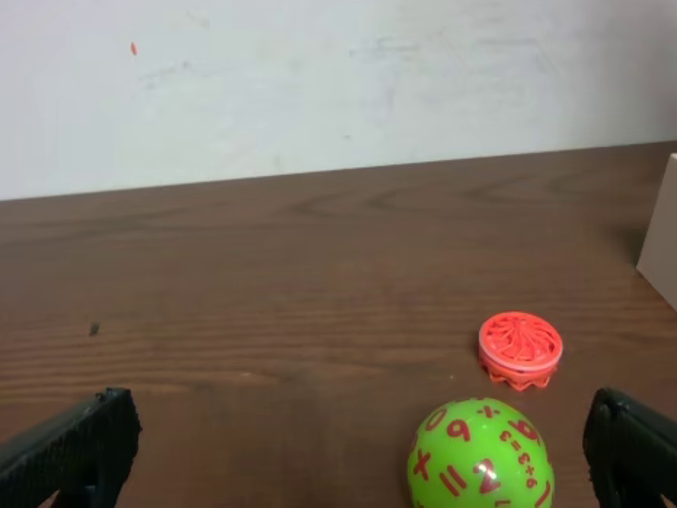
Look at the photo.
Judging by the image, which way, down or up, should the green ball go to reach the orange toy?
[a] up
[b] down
a
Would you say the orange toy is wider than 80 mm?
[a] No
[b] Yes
a
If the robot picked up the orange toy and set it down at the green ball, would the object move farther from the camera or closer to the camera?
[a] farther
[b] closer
b
